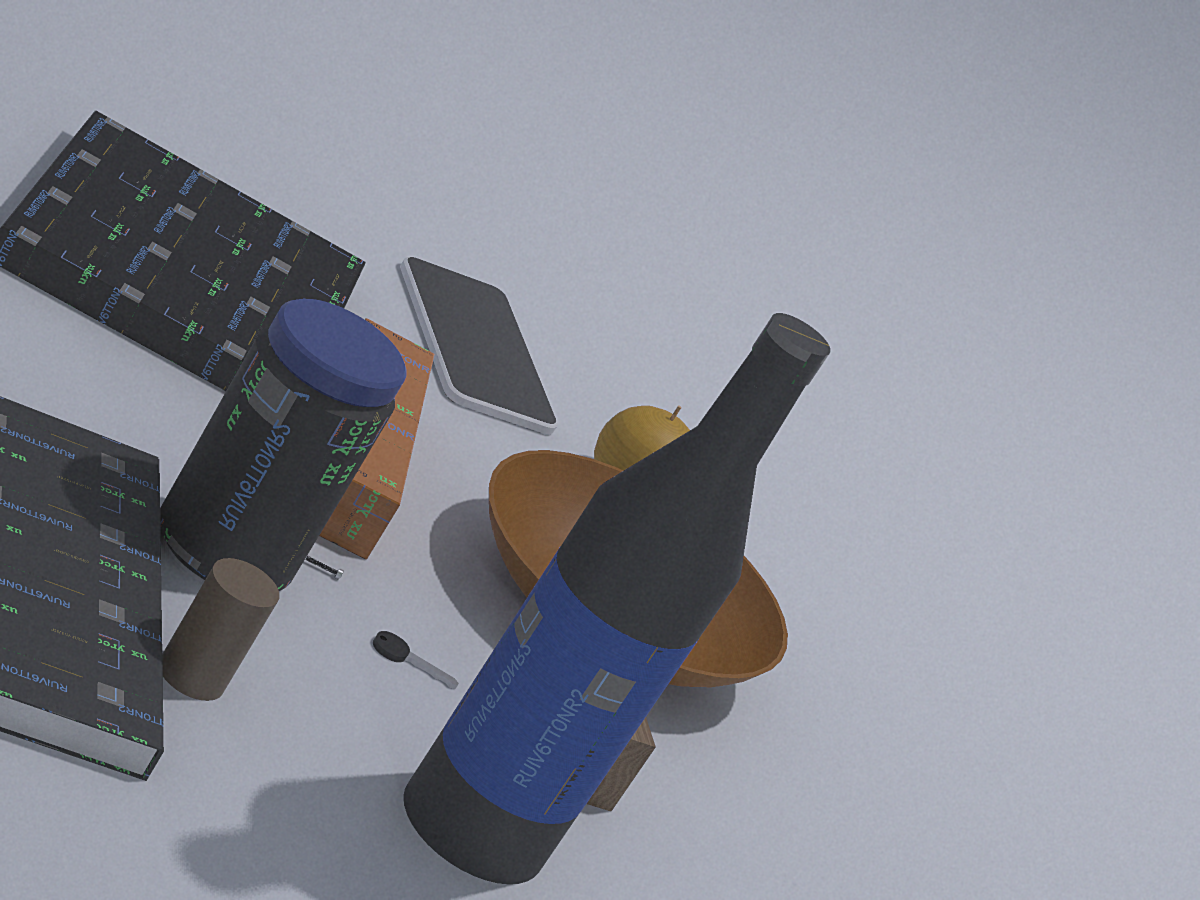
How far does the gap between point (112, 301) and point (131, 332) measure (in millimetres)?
20

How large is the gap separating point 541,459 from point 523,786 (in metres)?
0.354

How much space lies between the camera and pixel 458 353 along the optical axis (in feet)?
5.847

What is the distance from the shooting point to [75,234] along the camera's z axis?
161.6cm

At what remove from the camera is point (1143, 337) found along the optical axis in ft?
8.347

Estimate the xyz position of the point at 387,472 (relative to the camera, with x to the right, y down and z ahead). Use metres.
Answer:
(-0.113, 0.012, 1.544)

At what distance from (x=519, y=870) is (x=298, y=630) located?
17.8 centimetres

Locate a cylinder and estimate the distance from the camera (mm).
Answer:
(219,629), 1337 mm

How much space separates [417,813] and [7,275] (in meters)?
0.422

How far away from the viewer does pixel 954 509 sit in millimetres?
2011

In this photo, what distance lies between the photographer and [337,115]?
200.9cm

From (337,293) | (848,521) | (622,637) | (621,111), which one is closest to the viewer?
(622,637)

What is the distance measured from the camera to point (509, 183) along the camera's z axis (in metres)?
2.071

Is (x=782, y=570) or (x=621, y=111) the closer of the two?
(x=782, y=570)

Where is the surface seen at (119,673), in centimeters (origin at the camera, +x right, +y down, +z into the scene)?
(-21.6, 10.1, 130.6)

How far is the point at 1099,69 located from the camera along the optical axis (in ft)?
10.658

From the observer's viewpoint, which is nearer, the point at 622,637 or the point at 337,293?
the point at 622,637

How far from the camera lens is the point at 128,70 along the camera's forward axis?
1.888m

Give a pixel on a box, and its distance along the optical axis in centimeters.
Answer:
[166,250], 165.7 centimeters
